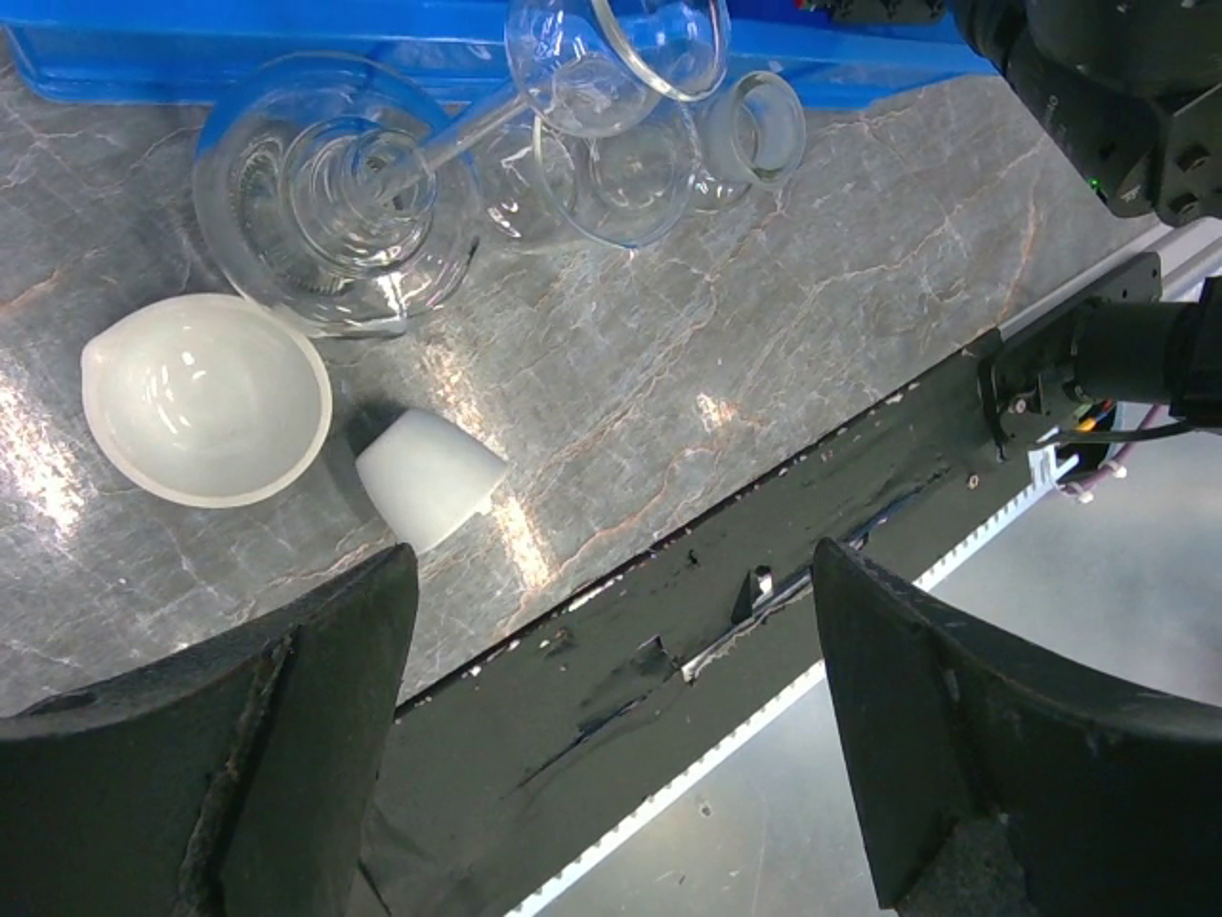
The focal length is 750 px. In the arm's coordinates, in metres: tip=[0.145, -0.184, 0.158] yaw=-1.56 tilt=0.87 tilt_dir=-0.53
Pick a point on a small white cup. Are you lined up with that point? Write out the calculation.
Small white cup: pixel (430, 476)
Going straight down, the gripper lands at: (439, 471)
Offset right in the image ≈ -0.002 m
Offset up in the image ≈ -0.002 m
Image right, in the arm's axes = (cos(yaw), sin(yaw)) = (cos(-1.56), sin(-1.56)) = (0.011, -1.000)
Image up, in the arm's axes = (-sin(yaw), cos(yaw)) = (1.000, 0.011)
Move = offset right * image right + offset up * image up = -0.002 * (0.011, -1.000) + (-0.002) * (1.000, 0.011) = (-0.002, 0.002) m
New position = tip + move = (0.145, -0.184) + (-0.002, 0.002) = (0.143, -0.182) m
Distance to move = sqrt((-0.002)^2 + 0.002^2) = 0.003 m
Lined up (within 0.02 m)? 0.003 < 0.02, so yes
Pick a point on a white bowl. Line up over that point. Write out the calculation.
White bowl: pixel (205, 392)
Going straight down, the gripper lands at: (439, 471)
Offset right in the image ≈ -0.065 m
Offset up in the image ≈ 0.028 m
Image right, in the arm's axes = (cos(yaw), sin(yaw)) = (cos(-1.56), sin(-1.56)) = (0.011, -1.000)
Image up, in the arm's axes = (-sin(yaw), cos(yaw)) = (1.000, 0.011)
Move = offset right * image right + offset up * image up = -0.065 * (0.011, -1.000) + 0.028 * (1.000, 0.011) = (0.027, 0.065) m
New position = tip + move = (0.145, -0.184) + (0.027, 0.065) = (0.172, -0.119) m
Distance to move = sqrt(0.027^2 + 0.065^2) = 0.070 m
Lined up before moving (within 0.02 m)? 0.070 >= 0.02, so no
